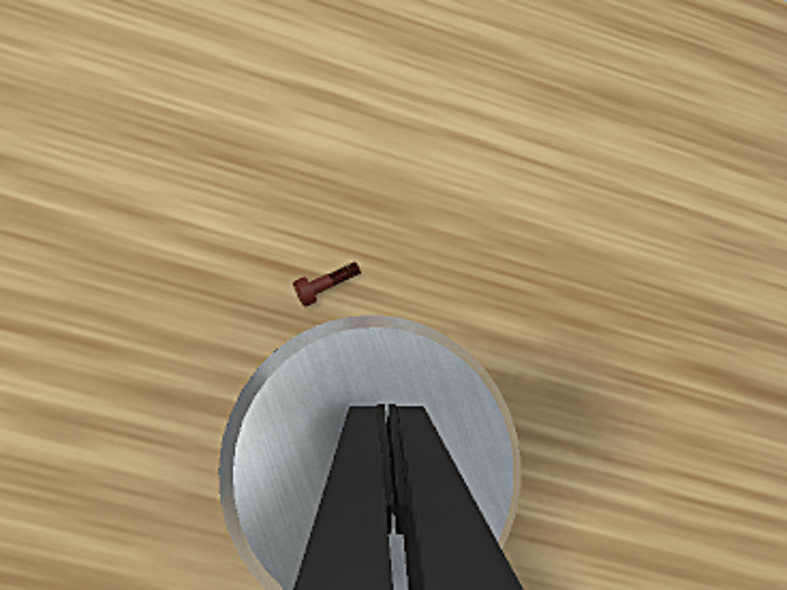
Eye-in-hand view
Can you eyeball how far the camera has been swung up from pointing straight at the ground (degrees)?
16 deg
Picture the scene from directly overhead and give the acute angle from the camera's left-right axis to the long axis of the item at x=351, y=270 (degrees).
27 deg
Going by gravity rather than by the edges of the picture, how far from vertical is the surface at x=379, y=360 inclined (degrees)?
90 deg
